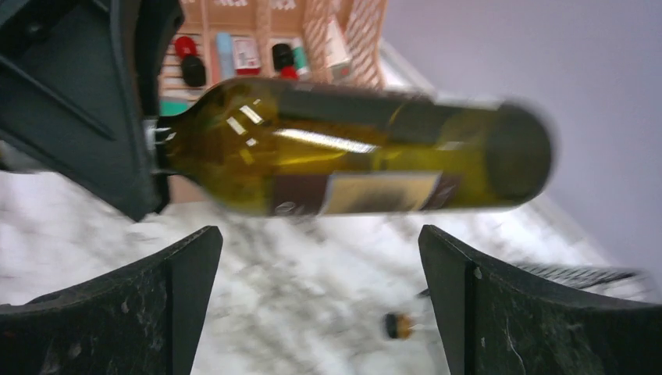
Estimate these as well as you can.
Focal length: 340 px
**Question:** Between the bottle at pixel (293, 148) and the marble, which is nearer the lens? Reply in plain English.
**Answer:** Comparing how far the marble and the bottle at pixel (293, 148) are from the camera, the nearer is the bottle.

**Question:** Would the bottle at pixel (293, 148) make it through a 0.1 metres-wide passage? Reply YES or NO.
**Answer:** YES

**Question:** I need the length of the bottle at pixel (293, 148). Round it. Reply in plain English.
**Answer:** A ruler laid along the bottle at pixel (293, 148) would read about 0.22 metres.

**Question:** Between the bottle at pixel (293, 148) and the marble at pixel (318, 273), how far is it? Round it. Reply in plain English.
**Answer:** Taking depth into account, the marble at pixel (318, 273) and the bottle at pixel (293, 148) are 0.30 metres apart.

